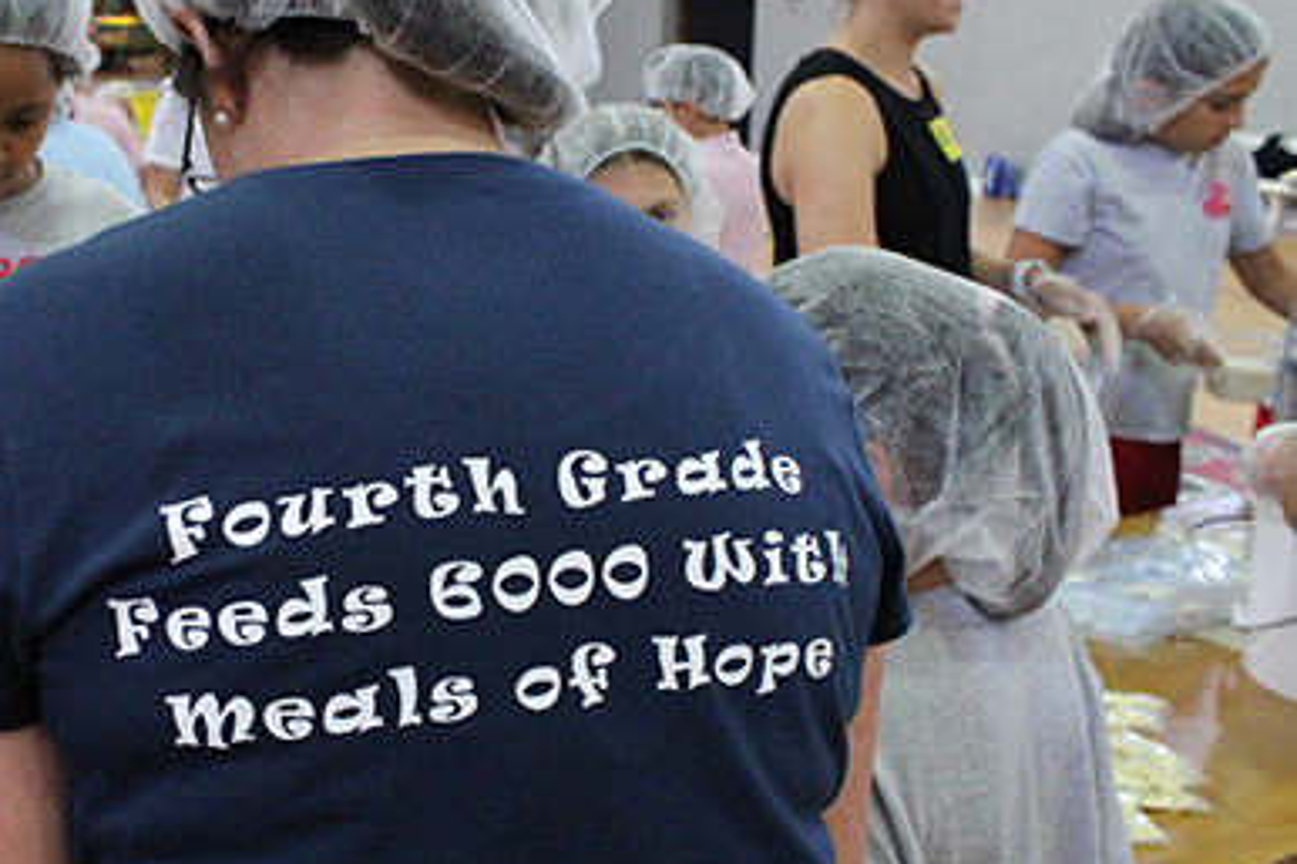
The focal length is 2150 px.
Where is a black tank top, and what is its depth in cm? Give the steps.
Location: (902, 179)
Edges: (784, 79), (969, 243)
Size in the image = √((969 − 784)² + (243 − 79)²) = 247 px
Physical size ≈ 32.6 cm
Distance from the camera = focal length × physical size ÷ size in the image = 2150 × 32.6 ÷ 247 = 283.8 cm
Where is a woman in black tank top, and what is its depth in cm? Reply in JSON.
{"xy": [875, 82], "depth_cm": 282.5}
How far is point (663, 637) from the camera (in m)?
1.506
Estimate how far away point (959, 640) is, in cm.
198.1
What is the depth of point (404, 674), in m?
1.474
